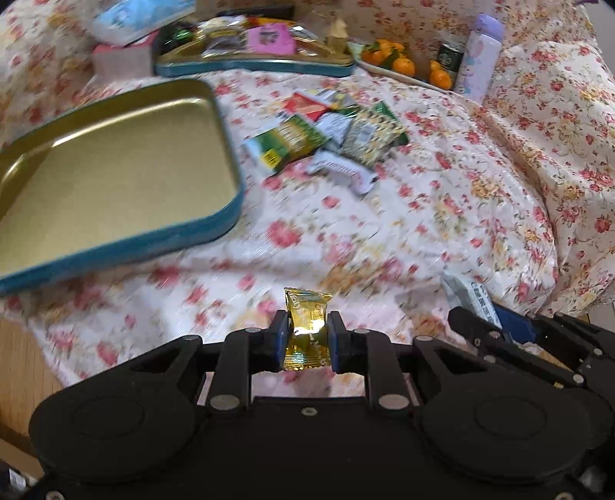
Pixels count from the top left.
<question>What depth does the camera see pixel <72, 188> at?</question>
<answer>About 210 mm.</answer>
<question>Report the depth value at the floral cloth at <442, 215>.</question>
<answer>About 271 mm.</answer>
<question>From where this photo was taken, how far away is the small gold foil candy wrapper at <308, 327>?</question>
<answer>About 141 mm.</answer>
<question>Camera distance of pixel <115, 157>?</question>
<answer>About 237 mm.</answer>
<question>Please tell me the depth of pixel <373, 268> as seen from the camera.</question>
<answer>About 234 mm.</answer>
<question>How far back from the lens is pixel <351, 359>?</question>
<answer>About 96 mm.</answer>
